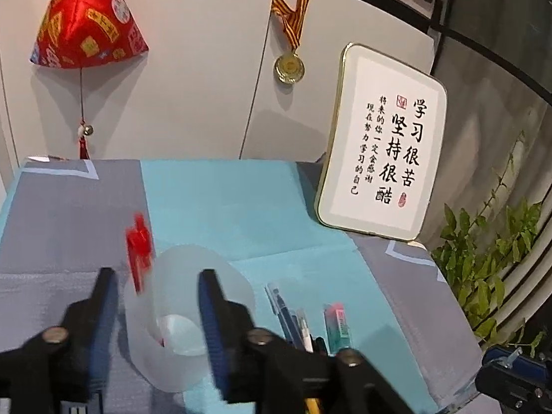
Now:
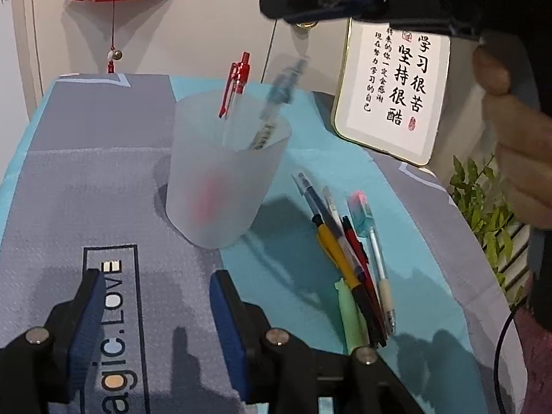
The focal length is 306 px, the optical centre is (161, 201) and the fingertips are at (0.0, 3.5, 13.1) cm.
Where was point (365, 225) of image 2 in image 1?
[339, 344]
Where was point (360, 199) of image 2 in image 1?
[336, 315]
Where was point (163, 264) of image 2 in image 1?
[126, 410]
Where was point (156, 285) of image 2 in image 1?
out of view
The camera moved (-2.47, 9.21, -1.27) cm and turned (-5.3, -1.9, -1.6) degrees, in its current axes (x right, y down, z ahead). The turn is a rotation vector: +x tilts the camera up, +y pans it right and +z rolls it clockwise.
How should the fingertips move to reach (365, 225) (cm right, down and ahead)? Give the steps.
Same point in image 1: (339, 344)
Lens distortion: too large to triangulate
Depth ~ 24.2 cm
Right of the camera ~ 19.2 cm
Down from the camera ~ 2.3 cm
Offset = (right, down, depth) - fingertips = (19.2, 2.3, 24.2) - (0.0, 3.5, 13.1) = (19.2, -1.2, 11.1) cm
Would the fingertips close on that exact spot? no
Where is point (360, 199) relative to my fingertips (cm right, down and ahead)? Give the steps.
Same point in image 1: (336, 315)
Lens distortion: too large to triangulate
Depth ~ 25.7 cm
Right of the camera ~ 19.6 cm
Down from the camera ~ -0.2 cm
Offset = (right, down, depth) - fingertips = (19.6, -0.2, 25.7) - (0.0, 3.5, 13.1) = (19.6, -3.7, 12.6) cm
Would the fingertips close on that exact spot? no
